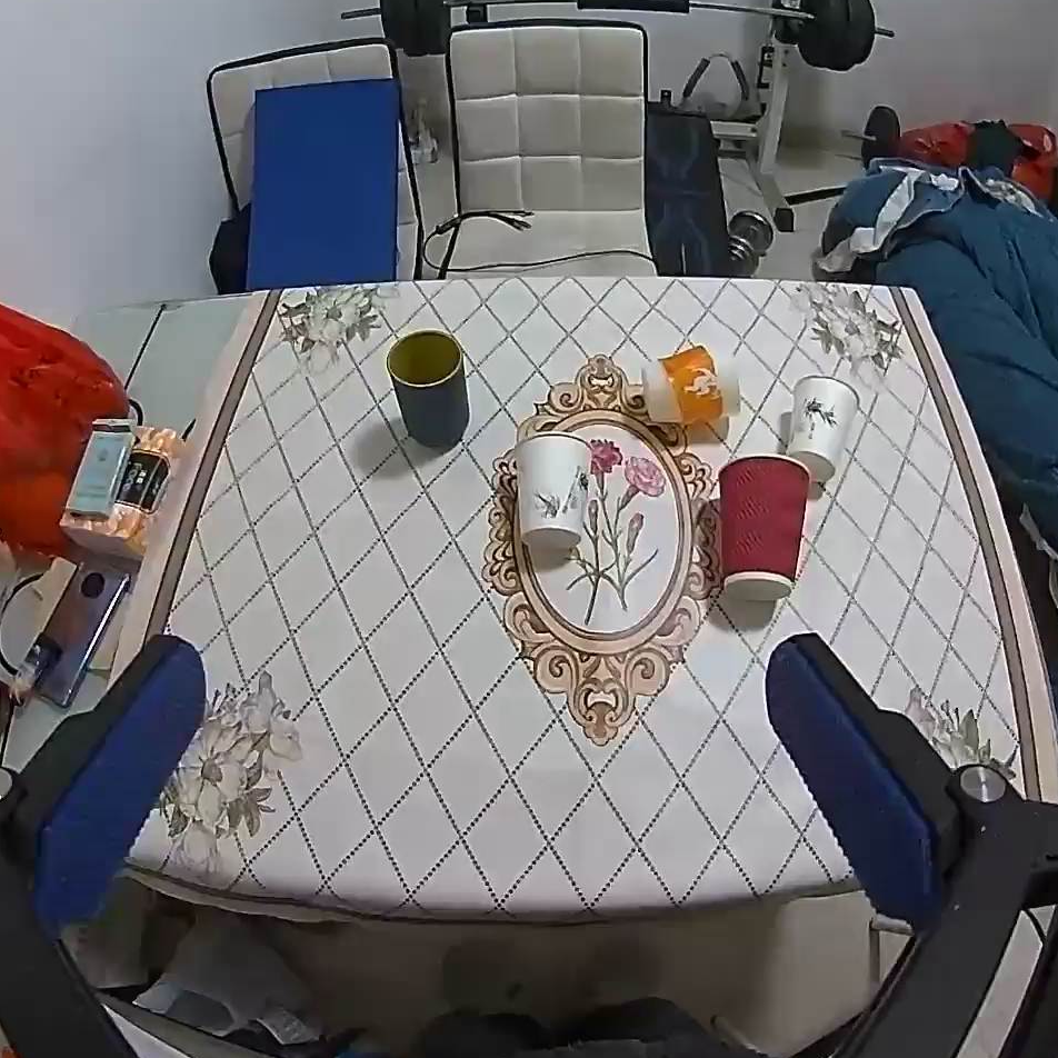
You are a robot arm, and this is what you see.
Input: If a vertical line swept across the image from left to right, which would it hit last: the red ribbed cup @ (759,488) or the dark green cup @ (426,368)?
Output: the red ribbed cup
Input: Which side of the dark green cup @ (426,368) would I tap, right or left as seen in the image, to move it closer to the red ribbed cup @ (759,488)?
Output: left
